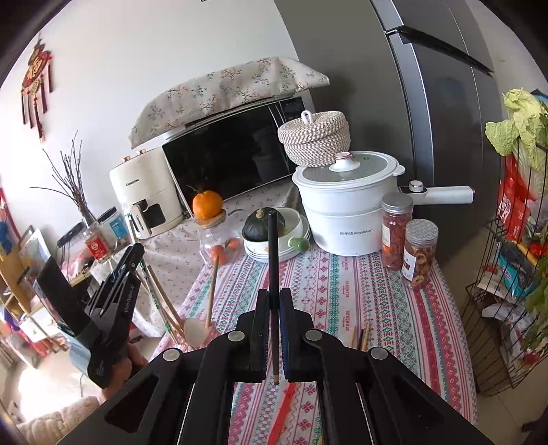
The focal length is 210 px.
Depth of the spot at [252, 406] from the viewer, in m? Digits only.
0.240
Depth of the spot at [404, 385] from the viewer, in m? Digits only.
0.046
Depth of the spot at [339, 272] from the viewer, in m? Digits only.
0.417
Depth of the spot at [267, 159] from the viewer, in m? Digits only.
0.611
